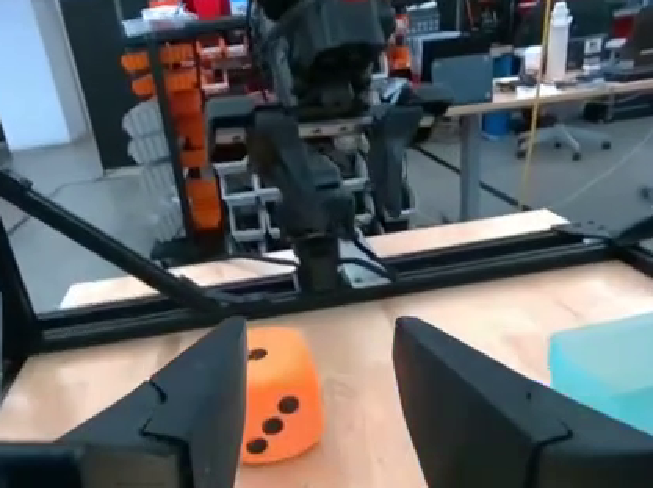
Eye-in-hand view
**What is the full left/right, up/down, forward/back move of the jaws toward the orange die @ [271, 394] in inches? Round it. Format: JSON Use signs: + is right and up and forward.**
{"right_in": 0, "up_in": -7, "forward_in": 9}

